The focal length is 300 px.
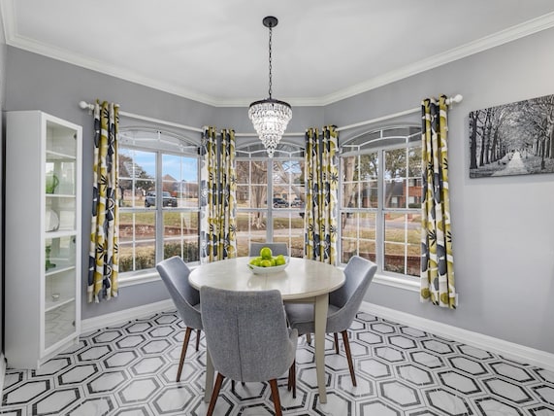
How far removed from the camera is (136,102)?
3.42 m

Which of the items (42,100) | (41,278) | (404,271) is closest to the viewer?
(41,278)

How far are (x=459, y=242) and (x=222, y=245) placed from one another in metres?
2.70

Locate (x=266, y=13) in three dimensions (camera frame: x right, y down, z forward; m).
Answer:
(-0.08, -1.48, 2.30)

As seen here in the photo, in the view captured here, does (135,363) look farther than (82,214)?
No

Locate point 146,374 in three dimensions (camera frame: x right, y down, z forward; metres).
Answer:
(-1.00, 1.26, 2.28)

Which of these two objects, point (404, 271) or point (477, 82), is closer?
point (477, 82)

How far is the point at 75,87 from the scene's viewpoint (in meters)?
2.97

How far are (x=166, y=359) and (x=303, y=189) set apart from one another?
267 centimetres

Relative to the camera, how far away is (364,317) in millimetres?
3516

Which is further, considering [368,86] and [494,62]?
[368,86]

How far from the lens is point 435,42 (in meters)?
2.76

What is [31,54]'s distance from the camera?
2.70 meters

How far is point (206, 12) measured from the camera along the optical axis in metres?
2.30

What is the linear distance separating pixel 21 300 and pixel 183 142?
7.87ft

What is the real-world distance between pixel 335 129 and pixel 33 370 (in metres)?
3.83

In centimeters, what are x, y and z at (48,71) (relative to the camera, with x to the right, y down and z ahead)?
(-214, -128, 280)

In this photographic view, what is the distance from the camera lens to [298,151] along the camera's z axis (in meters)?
4.28

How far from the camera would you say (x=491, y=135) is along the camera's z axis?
8.84 ft

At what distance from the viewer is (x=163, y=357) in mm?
2545

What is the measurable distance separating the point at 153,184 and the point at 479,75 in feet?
11.7

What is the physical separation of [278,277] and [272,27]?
2005 mm

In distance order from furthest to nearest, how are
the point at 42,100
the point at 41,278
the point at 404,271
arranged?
1. the point at 404,271
2. the point at 42,100
3. the point at 41,278
